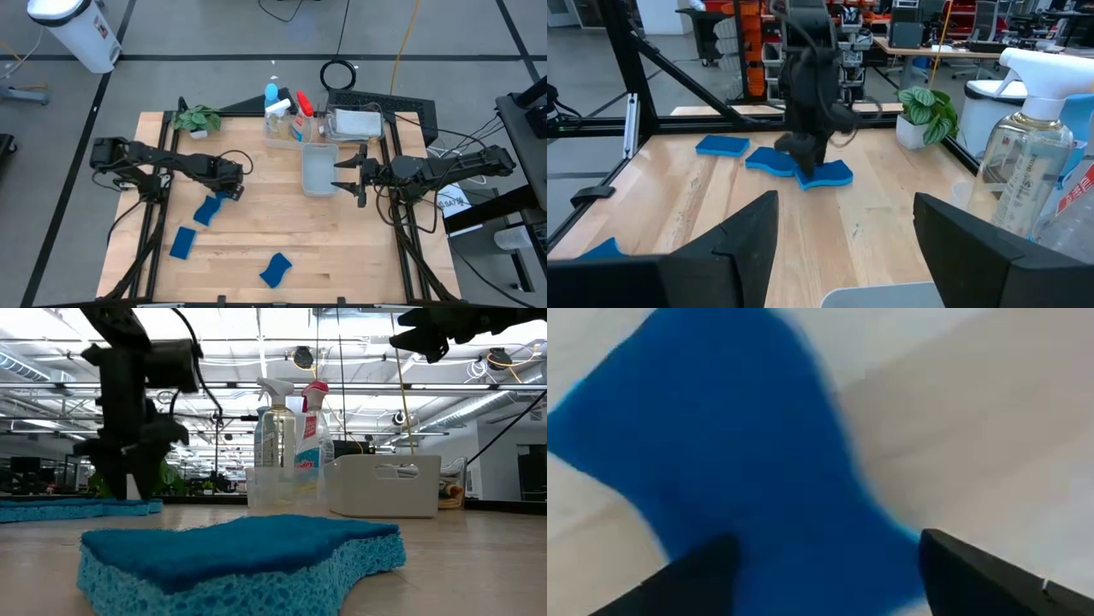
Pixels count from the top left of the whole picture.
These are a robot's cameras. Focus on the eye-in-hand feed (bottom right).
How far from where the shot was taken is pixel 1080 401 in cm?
13.9

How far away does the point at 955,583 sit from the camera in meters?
0.09

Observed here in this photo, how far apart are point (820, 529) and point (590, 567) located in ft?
0.24

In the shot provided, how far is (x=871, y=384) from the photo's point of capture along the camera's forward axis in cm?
12.7

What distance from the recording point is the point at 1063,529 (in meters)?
0.15

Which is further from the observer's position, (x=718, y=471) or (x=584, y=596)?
(x=584, y=596)

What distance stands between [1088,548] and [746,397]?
12.9 cm

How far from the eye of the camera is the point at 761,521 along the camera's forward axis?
111 millimetres

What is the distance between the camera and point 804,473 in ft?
0.36

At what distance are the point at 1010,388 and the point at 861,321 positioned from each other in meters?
0.05

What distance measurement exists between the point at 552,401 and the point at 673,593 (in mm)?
79

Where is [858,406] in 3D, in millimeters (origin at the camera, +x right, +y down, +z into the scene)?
(11, -17, 128)

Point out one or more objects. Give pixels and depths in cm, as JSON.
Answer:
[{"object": "wooden table", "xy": [1041, 378], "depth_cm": 13.5}, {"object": "wavy blue sponge", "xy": [718, 481], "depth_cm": 10.6}]

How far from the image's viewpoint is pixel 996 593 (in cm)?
7.5

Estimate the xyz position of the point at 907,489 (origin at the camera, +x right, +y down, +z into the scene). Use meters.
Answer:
(0.027, 0.009, 0.136)

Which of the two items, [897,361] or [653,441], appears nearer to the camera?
[653,441]

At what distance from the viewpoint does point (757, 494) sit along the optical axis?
0.357 feet
